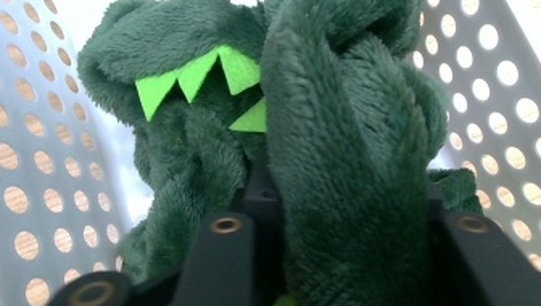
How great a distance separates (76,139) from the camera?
15.0 cm

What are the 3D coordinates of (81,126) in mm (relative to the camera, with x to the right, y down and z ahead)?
(-82, -12, 157)

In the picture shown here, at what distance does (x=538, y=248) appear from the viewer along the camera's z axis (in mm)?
129

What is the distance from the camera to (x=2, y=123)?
0.372ft

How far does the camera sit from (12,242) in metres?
0.100

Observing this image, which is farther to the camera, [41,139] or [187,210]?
[41,139]

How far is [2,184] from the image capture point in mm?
104

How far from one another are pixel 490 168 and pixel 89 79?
6.20 inches

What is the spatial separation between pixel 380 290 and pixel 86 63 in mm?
107

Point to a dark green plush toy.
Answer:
(306, 132)

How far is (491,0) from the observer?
0.110m

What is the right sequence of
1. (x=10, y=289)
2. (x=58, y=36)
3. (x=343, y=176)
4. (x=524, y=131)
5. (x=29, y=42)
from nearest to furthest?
(x=343, y=176) → (x=10, y=289) → (x=524, y=131) → (x=29, y=42) → (x=58, y=36)

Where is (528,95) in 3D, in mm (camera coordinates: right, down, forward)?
(86, -19, 109)

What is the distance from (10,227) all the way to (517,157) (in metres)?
0.166

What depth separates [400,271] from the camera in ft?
0.223

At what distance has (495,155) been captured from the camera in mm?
135

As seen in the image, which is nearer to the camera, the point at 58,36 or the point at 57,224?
the point at 57,224

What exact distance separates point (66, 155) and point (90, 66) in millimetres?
45
